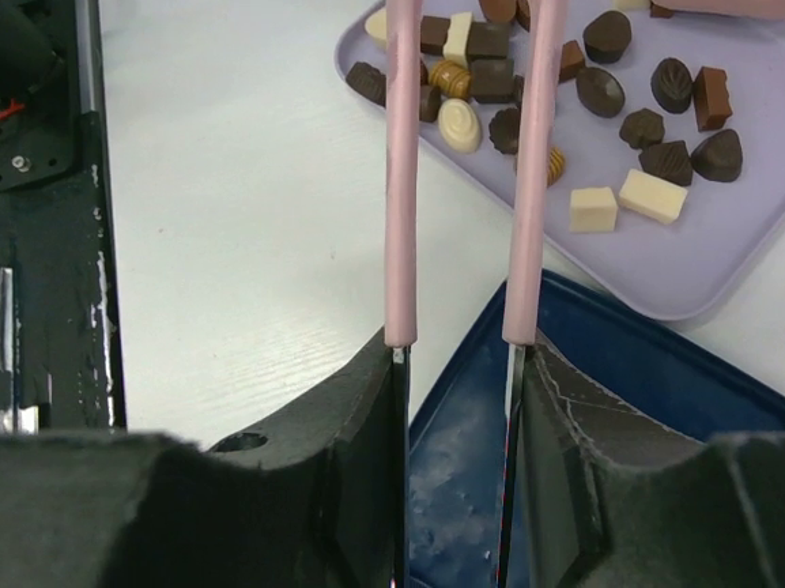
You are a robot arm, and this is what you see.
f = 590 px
### Identify whether the lilac tray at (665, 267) is left or right of the gripper in the image.
right

### How far ahead along the tool axis is the chocolate at (719, 155) from the TCP, in cm? A rough figure will do. Leave out the unit.
19

### Can you see if the chocolate at (719, 155) is left of the fingertips?
No.

### Forward gap along the tool axis between gripper tips and the lilac tray, in cm? A rough figure will do. Leave out the unit.
14

